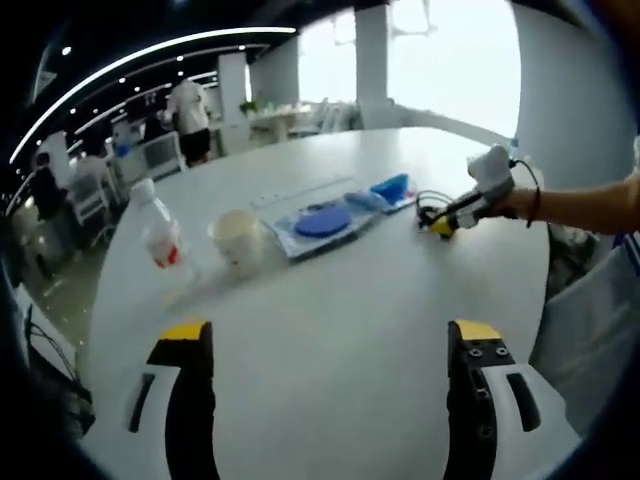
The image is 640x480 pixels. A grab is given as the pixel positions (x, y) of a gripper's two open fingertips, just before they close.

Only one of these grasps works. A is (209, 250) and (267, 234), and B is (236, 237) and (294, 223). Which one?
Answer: A

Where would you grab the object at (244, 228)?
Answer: [[209, 251], [266, 230]]

